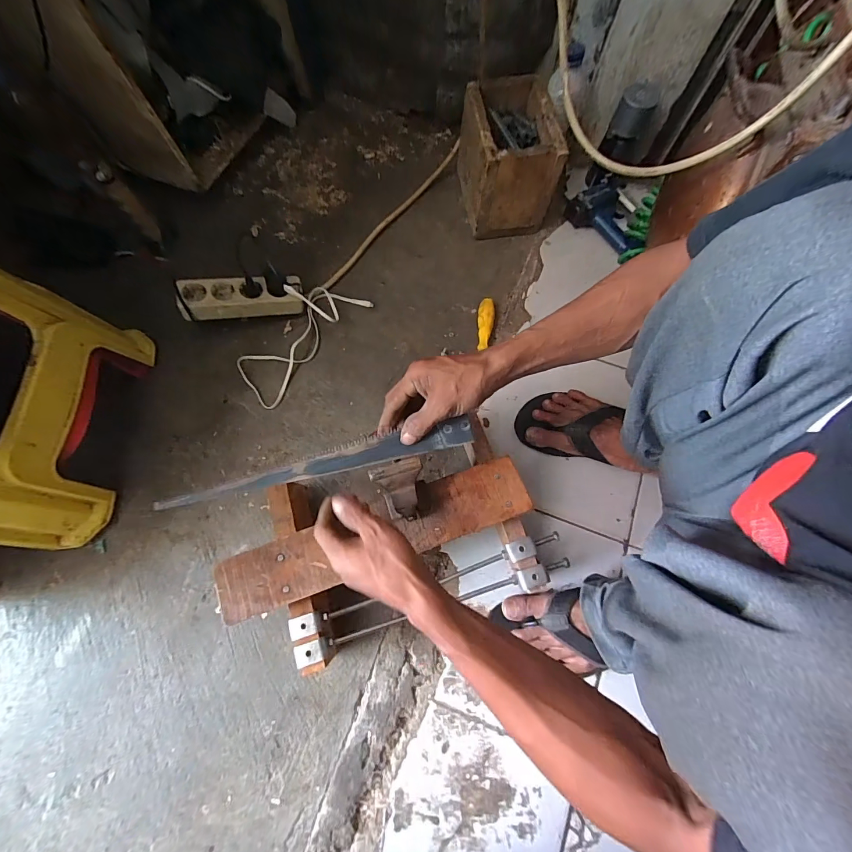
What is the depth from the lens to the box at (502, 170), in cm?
70.9
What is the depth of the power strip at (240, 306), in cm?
65.3
